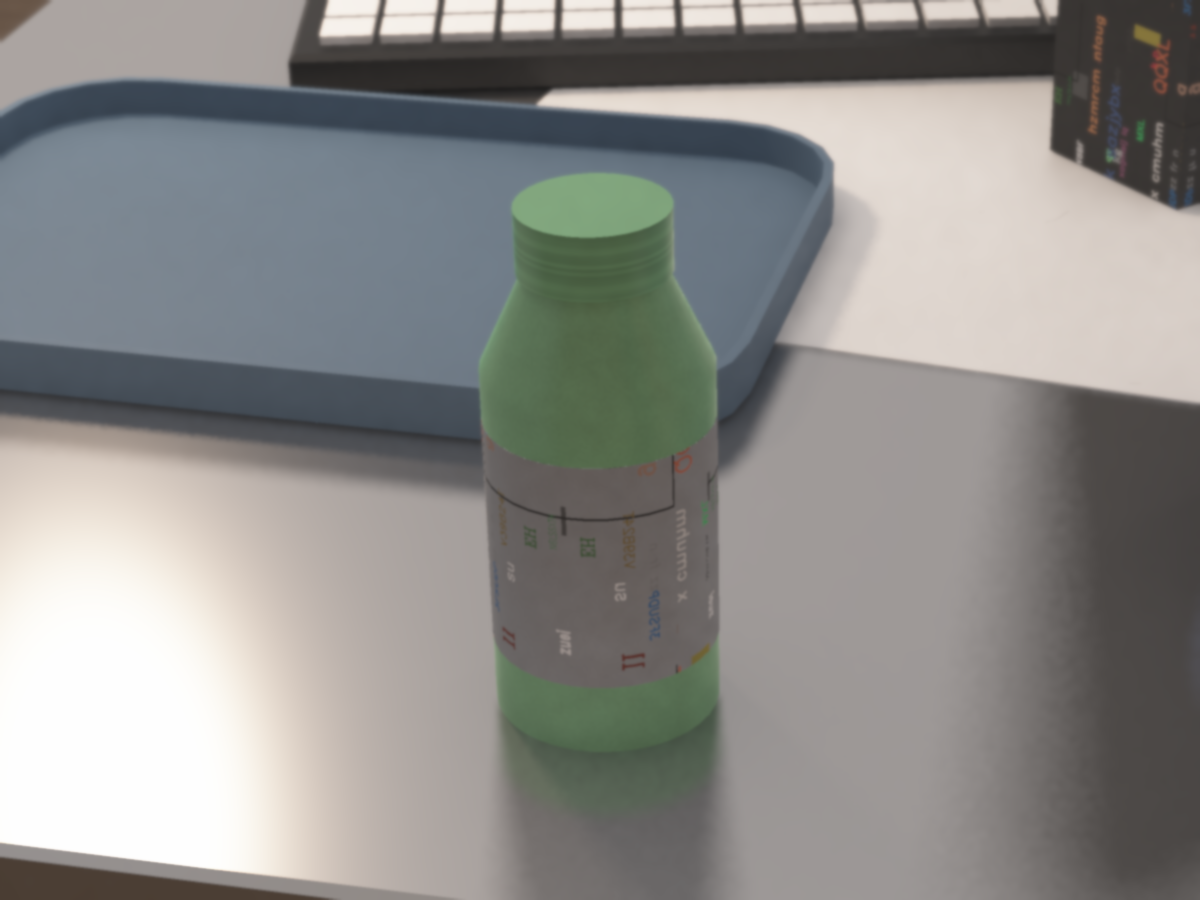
the tray at 351,241 further from lens than the bottle at 601,474 yes
Is pixel 54,459 more in the foreground than pixel 420,238? yes
What's the camera's distance to pixel 1143,153? Roughly is fine. Spell it out. seventy-six centimetres
Is pixel 218,398 more in the foreground than pixel 89,724? no
I'd like the distance from the camera to pixel 1027,313. Roughly is fine. Spell it out. seventy centimetres
Depth estimate for pixel 1184,189, please. Roughly is fine. Spell it out. seventy-five centimetres
Can you measure pixel 1143,153 to the tray at 351,241? Roughly is fine. Spell it out. twenty-two centimetres
How far is it from pixel 89,724 over to the bottle at 601,474? Roughly is fine. Spell it out. twelve centimetres
